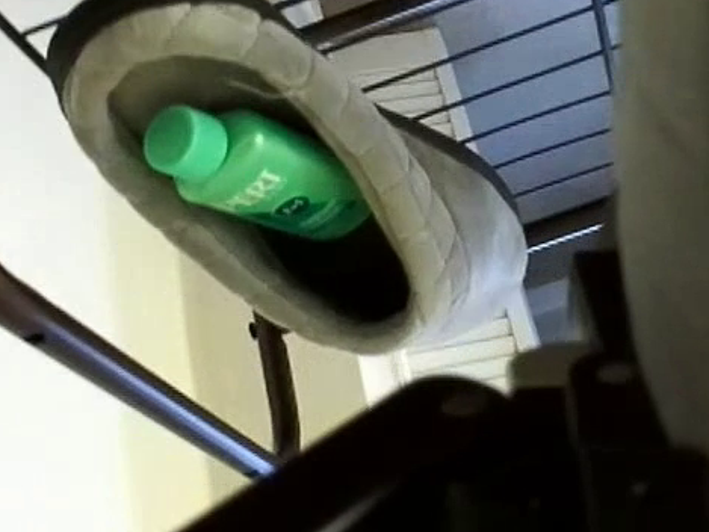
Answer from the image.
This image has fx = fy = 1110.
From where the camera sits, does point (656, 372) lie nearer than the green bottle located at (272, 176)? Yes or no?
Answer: Yes
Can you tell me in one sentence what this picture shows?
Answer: A green Pert bottle lies inside a pale quilted slipper-like item near a dark wire rack, with white louvered slats in the background and dark gripper parts in the foreground.
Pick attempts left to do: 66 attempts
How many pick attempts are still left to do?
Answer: There are 66 attempts left to do.
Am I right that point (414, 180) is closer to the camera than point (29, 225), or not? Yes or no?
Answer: Yes
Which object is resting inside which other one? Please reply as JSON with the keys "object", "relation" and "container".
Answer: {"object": "green bottle", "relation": "in", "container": "pale quilted slipper-like item"}
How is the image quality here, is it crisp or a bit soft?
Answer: It is a bit soft and grainy, with bright areas on the left and deep shadows at the lower right.
